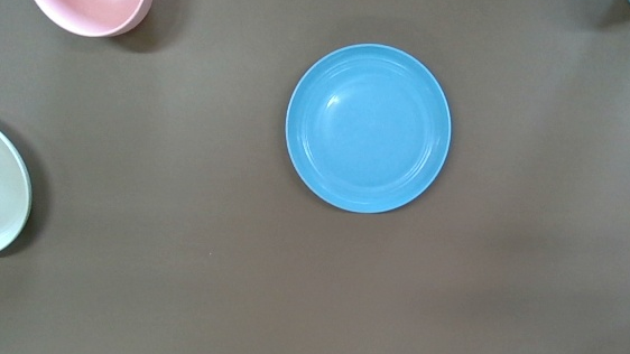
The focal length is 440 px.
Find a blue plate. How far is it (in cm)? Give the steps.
Location: (367, 117)
Edges: (368, 44), (368, 212)
Apparent size = 212 - 44 = 168 px
True size ≈ 20.1 cm
Depth = focal length × true size / apparent size = 440 × 20.1 / 168 = 52.6 cm
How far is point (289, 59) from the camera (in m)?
0.529
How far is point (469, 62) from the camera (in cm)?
52.3
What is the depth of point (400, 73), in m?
0.522
